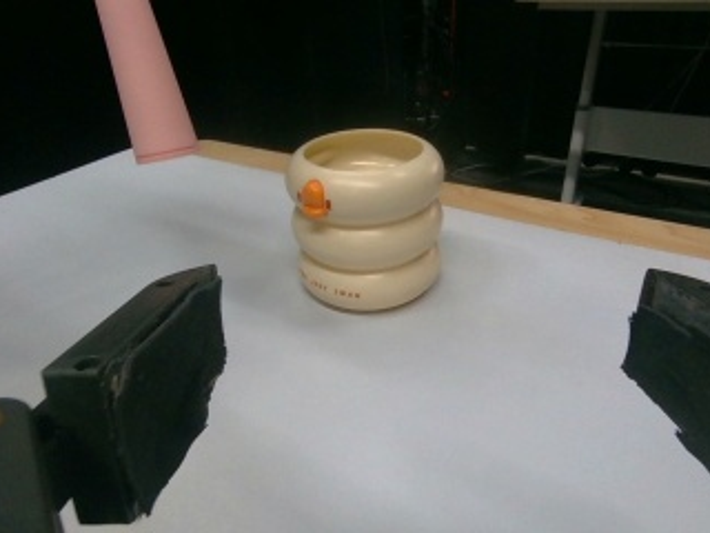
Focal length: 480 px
Q1. camera to the cream holder near (384, 207) distance pls
In inches, please. Round it.
A1. 11 in.

Q2. i wonder if the cream holder near (384, 207) is wider than 2 in
A2. Yep.

